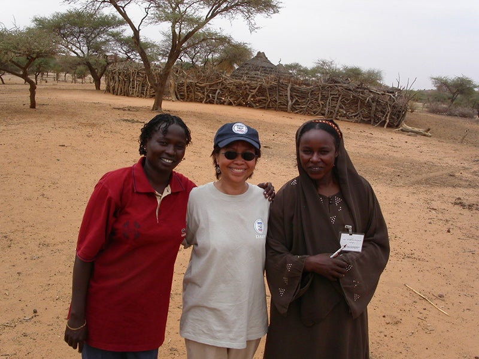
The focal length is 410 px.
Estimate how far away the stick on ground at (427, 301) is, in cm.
356.1
